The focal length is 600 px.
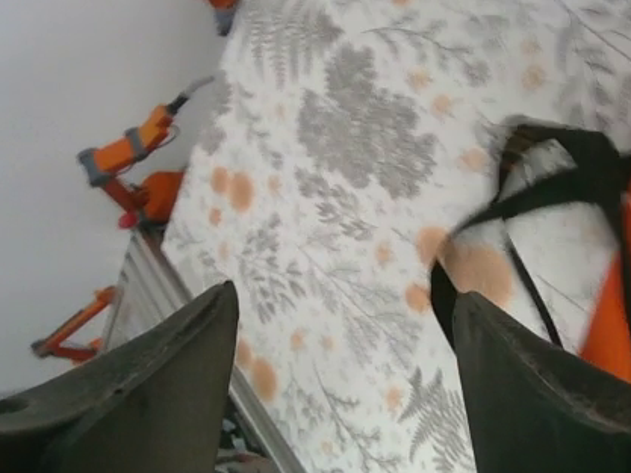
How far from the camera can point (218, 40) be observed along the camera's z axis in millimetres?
672

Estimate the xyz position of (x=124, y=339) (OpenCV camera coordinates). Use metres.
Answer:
(-0.253, 0.137, 0.811)

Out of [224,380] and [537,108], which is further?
[537,108]

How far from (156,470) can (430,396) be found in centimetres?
35.4

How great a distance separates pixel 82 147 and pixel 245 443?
0.363 m

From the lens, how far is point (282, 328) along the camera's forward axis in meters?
0.549

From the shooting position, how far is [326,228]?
19.60 inches

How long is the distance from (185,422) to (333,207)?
1.278ft

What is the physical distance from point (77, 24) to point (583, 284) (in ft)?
1.679

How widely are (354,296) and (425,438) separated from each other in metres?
0.119

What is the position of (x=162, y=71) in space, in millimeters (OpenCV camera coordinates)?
(-167, -182, 660)

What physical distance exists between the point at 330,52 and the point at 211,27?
9.00 inches

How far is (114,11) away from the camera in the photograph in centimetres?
59.1

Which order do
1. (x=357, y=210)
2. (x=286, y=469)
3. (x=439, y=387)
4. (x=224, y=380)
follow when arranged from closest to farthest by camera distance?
(x=224, y=380)
(x=439, y=387)
(x=357, y=210)
(x=286, y=469)

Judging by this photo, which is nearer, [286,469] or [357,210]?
[357,210]

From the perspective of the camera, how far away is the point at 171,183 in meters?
0.764

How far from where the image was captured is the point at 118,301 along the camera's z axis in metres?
0.821

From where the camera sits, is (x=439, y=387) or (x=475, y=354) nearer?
(x=475, y=354)

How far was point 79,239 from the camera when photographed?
74.2 cm

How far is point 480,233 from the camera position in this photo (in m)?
0.383

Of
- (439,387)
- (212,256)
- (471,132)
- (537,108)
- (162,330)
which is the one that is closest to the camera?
(162,330)

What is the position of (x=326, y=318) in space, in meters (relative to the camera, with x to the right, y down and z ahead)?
(0.010, 0.068, 0.502)

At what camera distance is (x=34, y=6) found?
54.9 centimetres
